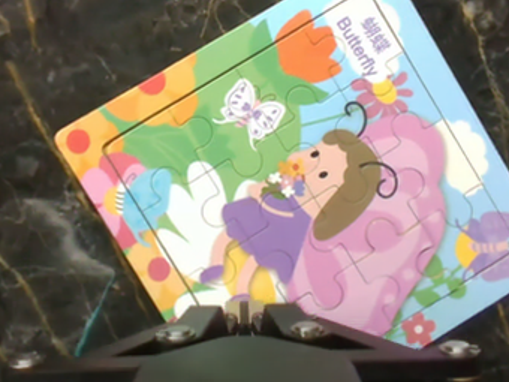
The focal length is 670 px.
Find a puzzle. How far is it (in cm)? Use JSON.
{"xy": [291, 171], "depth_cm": 26.6}
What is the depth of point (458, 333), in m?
0.278
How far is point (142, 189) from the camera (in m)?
0.262
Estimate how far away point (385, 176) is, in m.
0.270
